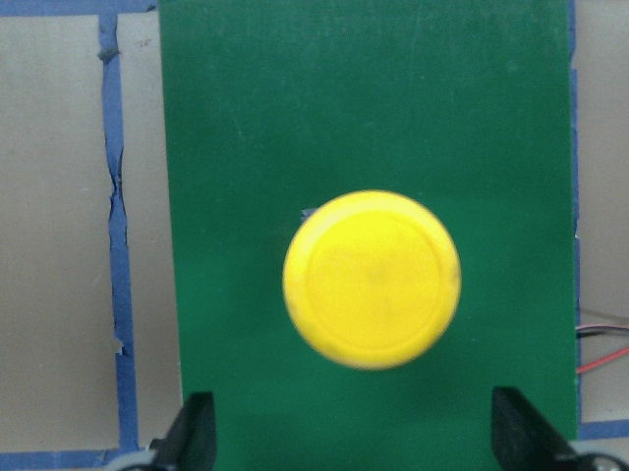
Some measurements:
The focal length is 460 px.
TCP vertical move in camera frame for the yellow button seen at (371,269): Up.
